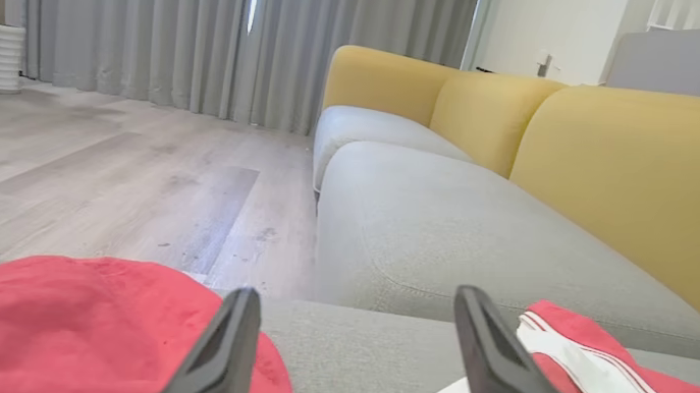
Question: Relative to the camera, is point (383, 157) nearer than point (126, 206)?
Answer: Yes.

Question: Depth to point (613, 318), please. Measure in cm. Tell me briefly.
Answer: Roughly 66 centimeters.

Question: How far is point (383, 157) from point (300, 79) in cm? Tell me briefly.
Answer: My estimate is 240 centimeters.

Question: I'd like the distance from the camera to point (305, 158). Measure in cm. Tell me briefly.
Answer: 286 centimeters from the camera.

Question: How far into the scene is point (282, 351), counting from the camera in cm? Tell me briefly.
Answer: Close to 33 centimeters.

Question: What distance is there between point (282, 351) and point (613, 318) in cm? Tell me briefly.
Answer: Straight line: 52 centimeters.

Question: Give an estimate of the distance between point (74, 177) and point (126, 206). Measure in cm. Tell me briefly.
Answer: Looks like 31 centimeters.

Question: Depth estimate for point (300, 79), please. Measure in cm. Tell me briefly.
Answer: The depth is 360 centimeters.

